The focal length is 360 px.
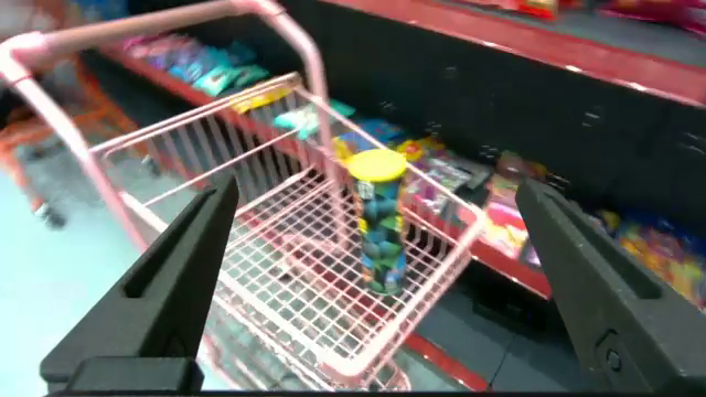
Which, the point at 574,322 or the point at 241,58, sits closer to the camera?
the point at 574,322

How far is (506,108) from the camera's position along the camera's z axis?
2.816 feet

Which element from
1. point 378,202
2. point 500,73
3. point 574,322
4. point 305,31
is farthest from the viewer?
point 305,31

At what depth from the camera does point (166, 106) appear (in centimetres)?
192.5

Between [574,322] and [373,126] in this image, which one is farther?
[373,126]

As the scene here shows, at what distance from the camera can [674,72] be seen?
41.8cm

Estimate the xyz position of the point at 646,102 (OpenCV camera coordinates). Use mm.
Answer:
(580, -201, 688)

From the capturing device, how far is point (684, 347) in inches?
2.57

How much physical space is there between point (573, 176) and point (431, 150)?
1.118 ft

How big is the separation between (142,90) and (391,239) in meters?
2.112

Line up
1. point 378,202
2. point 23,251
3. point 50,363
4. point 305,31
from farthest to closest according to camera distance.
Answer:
point 23,251, point 305,31, point 378,202, point 50,363

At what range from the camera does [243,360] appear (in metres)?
1.023

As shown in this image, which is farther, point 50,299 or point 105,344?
point 50,299

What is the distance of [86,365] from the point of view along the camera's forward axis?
0.059m

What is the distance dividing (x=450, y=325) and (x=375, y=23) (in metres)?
0.861

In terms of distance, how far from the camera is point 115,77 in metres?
2.119

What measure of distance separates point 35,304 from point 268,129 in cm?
103.0

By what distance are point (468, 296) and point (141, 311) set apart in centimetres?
112.5

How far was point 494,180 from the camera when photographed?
34.78 inches

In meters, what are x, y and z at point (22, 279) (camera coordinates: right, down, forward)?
(-1.173, 0.268, 1.287)

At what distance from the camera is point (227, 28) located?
128.1 centimetres

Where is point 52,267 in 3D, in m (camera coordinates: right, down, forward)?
(-1.097, 0.231, 1.322)

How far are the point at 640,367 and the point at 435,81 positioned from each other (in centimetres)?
94.5
